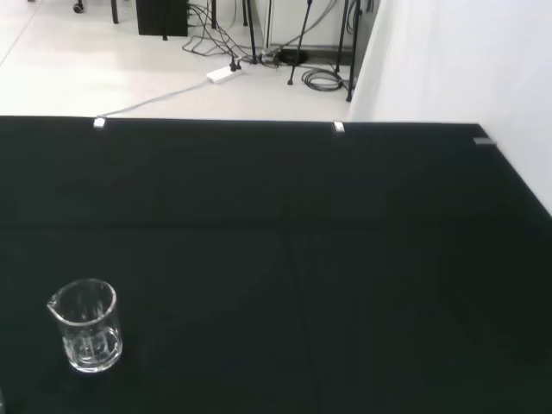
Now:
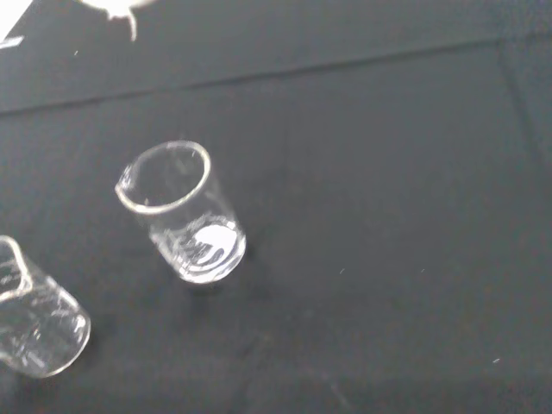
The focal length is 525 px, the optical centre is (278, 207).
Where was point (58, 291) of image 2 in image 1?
out of view
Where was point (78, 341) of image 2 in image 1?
out of view
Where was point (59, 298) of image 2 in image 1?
out of view
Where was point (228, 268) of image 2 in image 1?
[110, 364]
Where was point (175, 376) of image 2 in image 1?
out of view
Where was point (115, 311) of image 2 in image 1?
[22, 392]
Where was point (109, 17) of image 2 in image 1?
out of view
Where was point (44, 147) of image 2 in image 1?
out of view
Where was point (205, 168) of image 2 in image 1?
[111, 299]
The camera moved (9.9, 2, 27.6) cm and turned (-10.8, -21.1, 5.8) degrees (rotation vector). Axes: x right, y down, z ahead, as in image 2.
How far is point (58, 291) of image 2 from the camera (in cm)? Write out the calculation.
Same point in image 1: out of view, so can't triangulate
Depth by eye ≈ 39.1 cm
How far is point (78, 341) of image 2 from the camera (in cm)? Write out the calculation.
Same point in image 1: out of view, so can't triangulate
Depth by eye ≈ 40.4 cm
